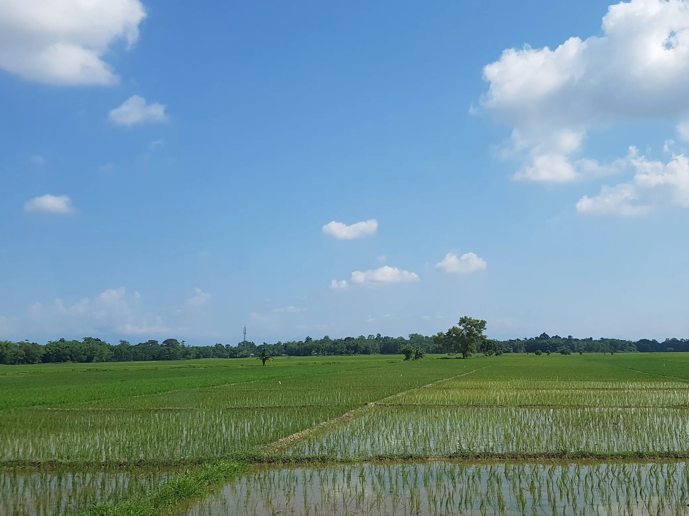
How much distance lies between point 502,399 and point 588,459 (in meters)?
11.4

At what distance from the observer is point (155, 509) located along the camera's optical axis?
27.0 ft

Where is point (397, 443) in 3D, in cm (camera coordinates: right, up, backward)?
(121, -422, -1321)

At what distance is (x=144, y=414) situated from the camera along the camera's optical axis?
19281mm

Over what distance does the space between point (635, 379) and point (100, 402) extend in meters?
29.0

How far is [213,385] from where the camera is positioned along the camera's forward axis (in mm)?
34145

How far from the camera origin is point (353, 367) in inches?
2437

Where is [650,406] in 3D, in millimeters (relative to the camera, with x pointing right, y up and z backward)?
(10692, -5199, -19607)

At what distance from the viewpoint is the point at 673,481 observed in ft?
30.7

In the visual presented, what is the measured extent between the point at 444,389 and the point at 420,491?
19.6 metres

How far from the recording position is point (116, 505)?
815 centimetres

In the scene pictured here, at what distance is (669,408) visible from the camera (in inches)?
747

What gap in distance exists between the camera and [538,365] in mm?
60235

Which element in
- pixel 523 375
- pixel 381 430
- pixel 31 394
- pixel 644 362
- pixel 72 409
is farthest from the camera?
pixel 644 362

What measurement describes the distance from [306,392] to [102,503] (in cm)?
1897

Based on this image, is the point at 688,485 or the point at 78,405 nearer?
the point at 688,485

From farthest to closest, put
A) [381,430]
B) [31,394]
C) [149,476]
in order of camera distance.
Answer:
[31,394], [381,430], [149,476]

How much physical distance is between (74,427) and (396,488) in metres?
11.0

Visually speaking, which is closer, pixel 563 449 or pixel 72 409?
pixel 563 449

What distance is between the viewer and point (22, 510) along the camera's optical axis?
877 centimetres

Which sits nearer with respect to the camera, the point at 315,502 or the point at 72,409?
the point at 315,502

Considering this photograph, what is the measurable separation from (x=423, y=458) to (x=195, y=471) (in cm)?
434

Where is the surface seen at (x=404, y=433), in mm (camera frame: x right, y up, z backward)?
(1520, -4395, -14487)
